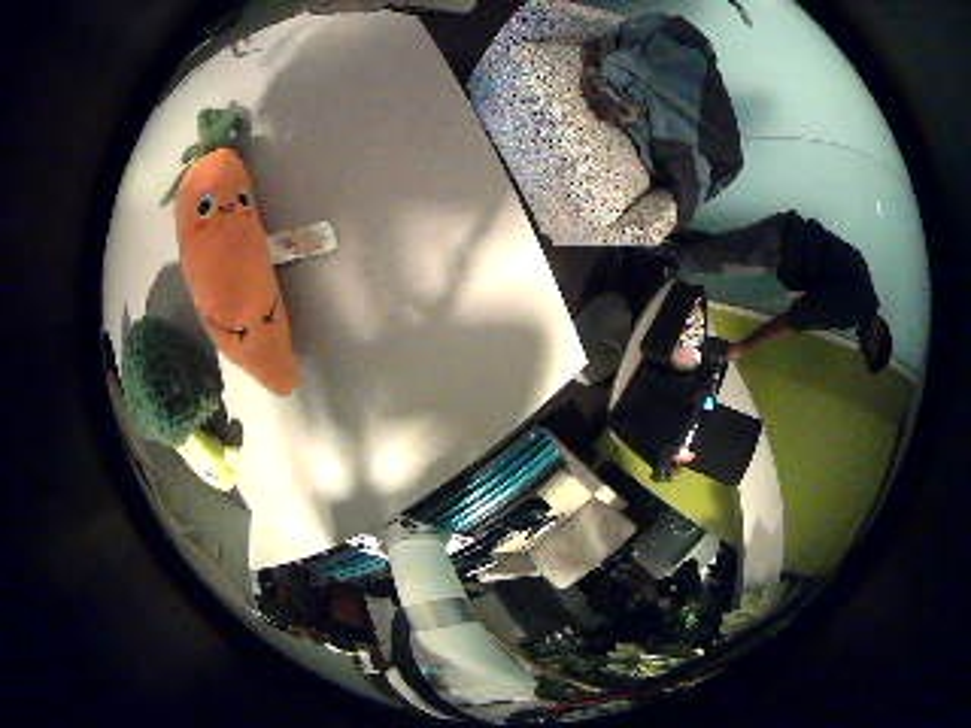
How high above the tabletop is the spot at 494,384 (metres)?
0.00 metres.
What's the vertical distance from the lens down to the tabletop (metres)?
0.17 metres.
